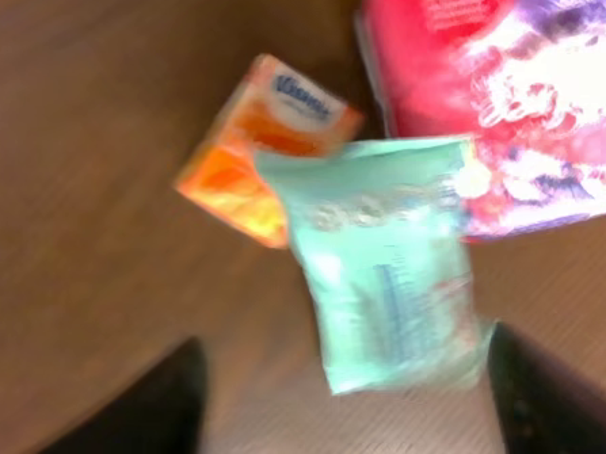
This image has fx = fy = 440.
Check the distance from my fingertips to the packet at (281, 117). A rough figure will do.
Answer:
13 cm.
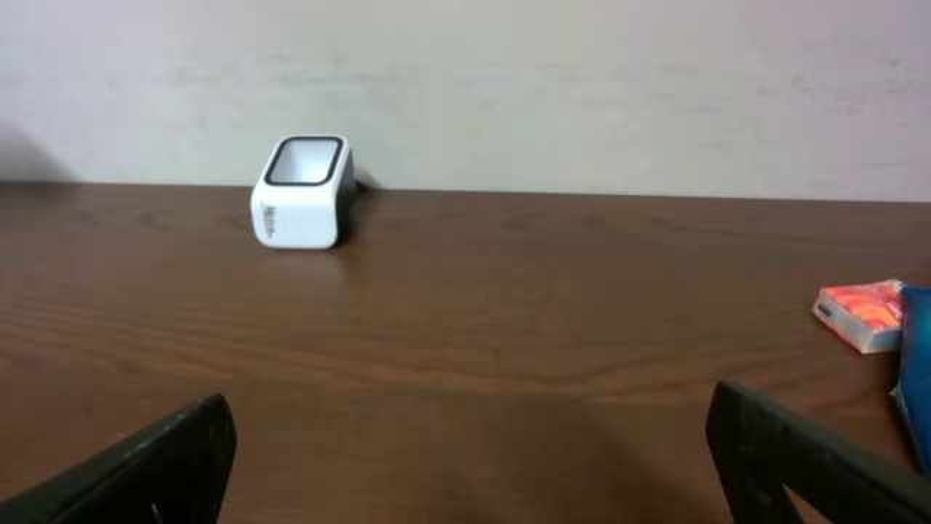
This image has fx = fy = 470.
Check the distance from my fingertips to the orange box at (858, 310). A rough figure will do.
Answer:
38 cm.
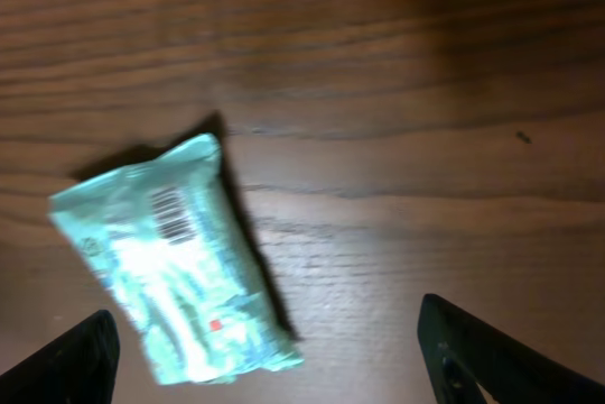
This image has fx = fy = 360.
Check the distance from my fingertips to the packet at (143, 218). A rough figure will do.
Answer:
8 cm.
